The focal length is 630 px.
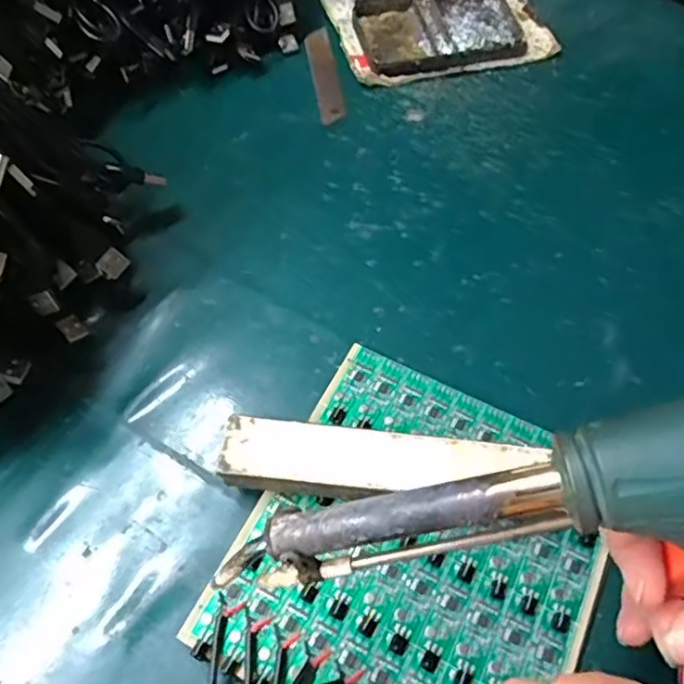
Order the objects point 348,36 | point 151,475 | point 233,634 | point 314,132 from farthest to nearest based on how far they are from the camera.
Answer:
1. point 348,36
2. point 314,132
3. point 151,475
4. point 233,634

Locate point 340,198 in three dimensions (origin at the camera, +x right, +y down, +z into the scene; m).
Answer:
(-0.001, -0.087, 0.381)

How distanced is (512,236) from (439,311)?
69 millimetres

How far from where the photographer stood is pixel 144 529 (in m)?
0.28

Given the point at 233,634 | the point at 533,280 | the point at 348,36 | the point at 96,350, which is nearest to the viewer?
the point at 233,634

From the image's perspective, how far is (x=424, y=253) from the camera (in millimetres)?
362

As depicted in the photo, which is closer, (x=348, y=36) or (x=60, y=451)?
(x=60, y=451)

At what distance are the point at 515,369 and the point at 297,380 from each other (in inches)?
4.41

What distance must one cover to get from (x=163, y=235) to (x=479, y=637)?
264 mm

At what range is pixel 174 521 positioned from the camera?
279 mm

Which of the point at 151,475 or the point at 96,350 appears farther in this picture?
the point at 96,350

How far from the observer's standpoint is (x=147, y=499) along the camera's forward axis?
0.930 feet

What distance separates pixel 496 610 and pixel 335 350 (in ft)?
0.46

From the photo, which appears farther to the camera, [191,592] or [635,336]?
[635,336]

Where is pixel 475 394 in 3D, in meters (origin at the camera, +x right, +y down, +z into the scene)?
(0.066, 0.026, 0.312)

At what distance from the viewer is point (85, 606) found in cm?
26.0

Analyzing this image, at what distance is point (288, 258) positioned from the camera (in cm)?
35.6

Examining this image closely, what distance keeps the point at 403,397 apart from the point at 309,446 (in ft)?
0.20

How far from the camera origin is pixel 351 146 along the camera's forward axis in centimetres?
40.6

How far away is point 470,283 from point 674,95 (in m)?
0.23

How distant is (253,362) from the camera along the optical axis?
32.1 cm

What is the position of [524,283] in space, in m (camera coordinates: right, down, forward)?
(0.102, -0.033, 0.353)

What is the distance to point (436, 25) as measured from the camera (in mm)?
451
